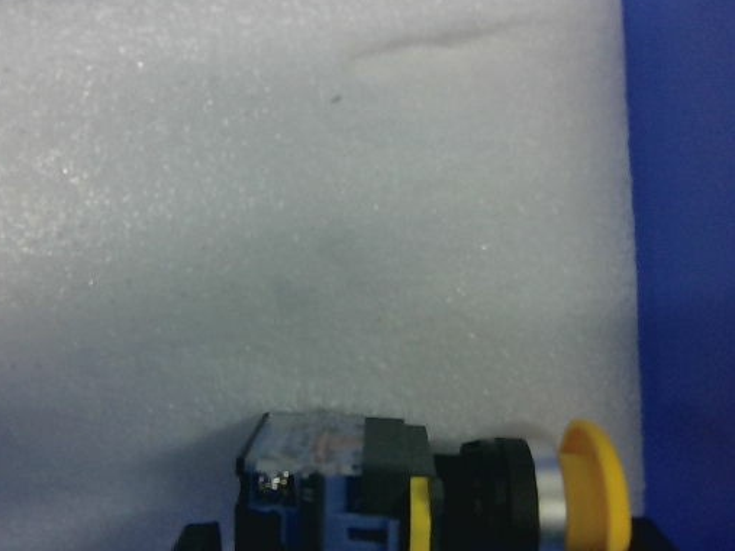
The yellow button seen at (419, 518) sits 13 centimetres from the camera.
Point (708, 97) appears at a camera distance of 14 centimetres.
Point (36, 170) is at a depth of 16 centimetres.
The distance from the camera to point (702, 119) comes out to 14 centimetres.
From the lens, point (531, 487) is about 14 centimetres away.
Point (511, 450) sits 14 centimetres from the camera.
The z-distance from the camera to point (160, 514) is 17 centimetres.
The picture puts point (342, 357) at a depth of 16 centimetres.
